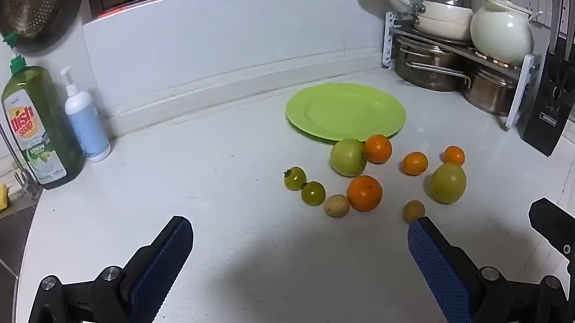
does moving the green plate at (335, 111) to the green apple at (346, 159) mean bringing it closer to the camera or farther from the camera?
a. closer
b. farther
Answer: a
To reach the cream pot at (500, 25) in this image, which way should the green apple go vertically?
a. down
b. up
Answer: b
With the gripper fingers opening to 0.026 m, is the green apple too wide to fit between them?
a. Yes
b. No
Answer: a
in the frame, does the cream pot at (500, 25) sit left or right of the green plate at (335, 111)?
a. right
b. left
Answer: a
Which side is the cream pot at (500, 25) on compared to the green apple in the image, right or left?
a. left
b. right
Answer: b
